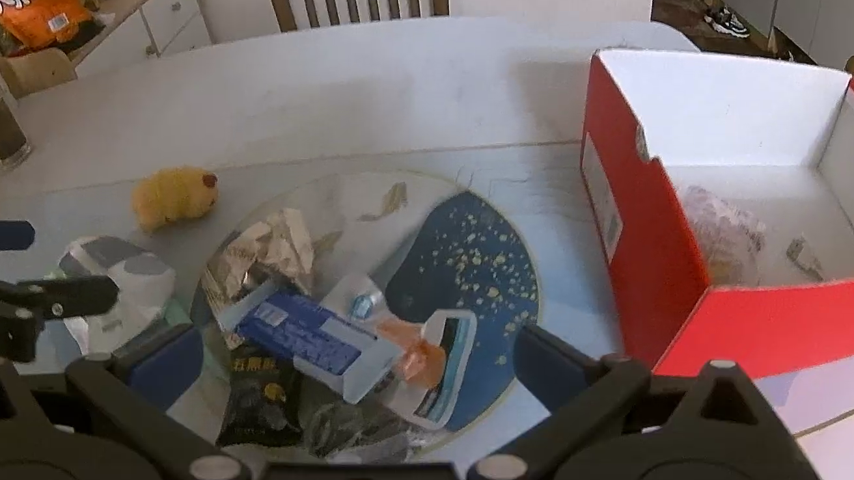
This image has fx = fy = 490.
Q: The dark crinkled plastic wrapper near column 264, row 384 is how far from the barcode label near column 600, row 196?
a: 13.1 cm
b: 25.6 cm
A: b
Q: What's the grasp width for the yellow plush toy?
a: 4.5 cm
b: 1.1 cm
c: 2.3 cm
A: a
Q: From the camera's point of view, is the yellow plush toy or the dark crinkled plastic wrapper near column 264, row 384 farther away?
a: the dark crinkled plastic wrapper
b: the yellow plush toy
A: b
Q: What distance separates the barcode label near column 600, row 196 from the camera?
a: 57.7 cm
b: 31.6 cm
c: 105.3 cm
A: b
